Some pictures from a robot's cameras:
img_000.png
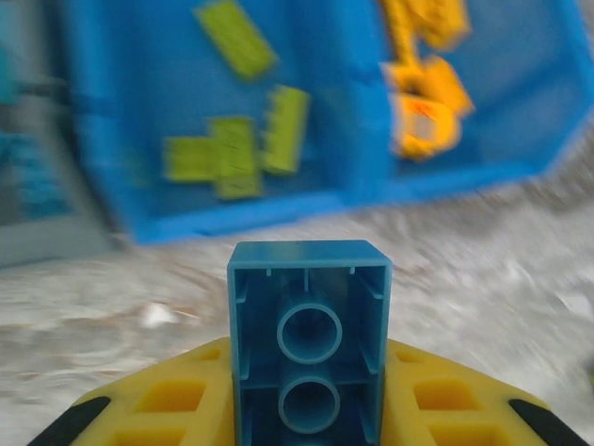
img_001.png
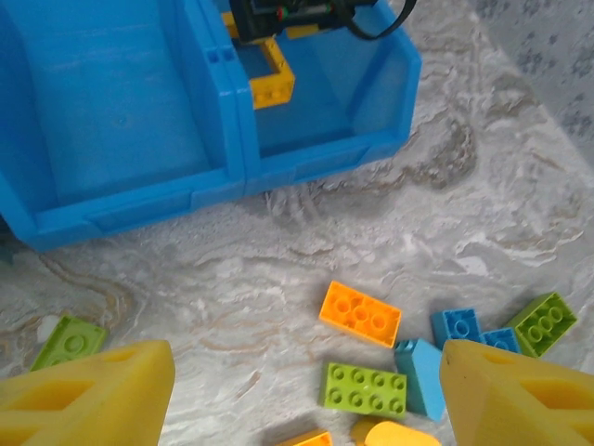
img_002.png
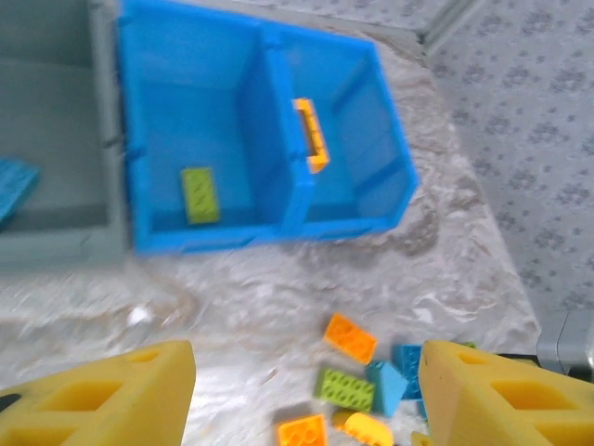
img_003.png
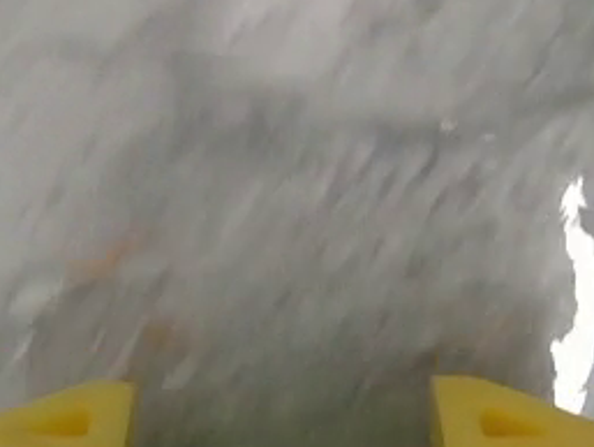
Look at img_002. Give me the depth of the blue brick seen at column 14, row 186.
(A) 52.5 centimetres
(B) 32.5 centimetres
B
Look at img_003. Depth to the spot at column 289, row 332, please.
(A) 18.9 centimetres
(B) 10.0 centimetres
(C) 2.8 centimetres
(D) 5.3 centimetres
B
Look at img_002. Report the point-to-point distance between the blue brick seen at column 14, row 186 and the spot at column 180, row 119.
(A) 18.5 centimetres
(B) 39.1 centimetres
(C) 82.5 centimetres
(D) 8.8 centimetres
A
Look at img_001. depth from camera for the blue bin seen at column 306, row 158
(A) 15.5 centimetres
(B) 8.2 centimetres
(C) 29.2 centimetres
C
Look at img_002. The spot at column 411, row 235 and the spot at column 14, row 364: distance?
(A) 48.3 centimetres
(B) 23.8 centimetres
A
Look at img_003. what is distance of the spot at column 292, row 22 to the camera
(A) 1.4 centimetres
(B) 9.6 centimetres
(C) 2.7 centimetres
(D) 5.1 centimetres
B
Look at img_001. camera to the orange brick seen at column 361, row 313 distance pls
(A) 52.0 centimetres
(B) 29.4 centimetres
B
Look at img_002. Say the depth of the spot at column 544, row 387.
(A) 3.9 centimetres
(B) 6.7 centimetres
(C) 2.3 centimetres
B
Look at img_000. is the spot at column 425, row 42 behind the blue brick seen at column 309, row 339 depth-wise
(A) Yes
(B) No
A
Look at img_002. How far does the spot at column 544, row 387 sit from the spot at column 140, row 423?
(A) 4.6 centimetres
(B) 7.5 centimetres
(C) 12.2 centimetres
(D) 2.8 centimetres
B
